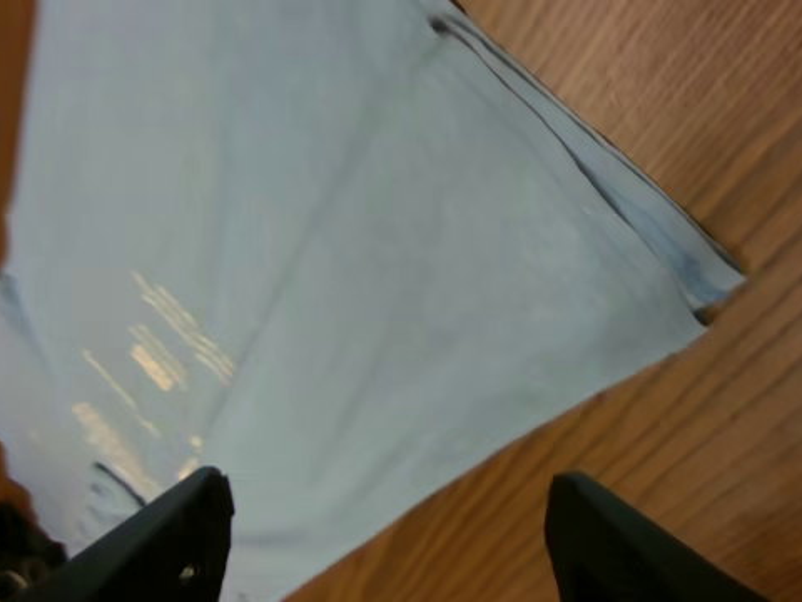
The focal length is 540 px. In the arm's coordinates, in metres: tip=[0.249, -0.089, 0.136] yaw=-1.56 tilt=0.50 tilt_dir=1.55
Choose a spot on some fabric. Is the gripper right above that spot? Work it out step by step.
Fabric: at (350, 261)
Spot straight below the gripper: (571, 254)
Error right in the picture ≈ -0.106 m
Error up in the picture ≈ -0.023 m
Picture right, in the arm's axes = (cos(yaw), sin(yaw)) = (cos(-1.56), sin(-1.56)) = (0.011, -1.000)
Picture up, in the arm's axes = (-sin(yaw), cos(yaw)) = (1.000, 0.011)
Move = error right × picture right + error up × picture up = -0.106 × (0.011, -1.000) + (-0.023) × (1.000, 0.011) = (-0.024, 0.106) m
New position = tip + move = (0.249, -0.089) + (-0.024, 0.106) = (0.225, 0.017) m
Distance to move = √((-0.024)² + 0.106²) = 0.109 m
Lined up (within 0.02 m)? 0.109 ≥ 0.02, so no
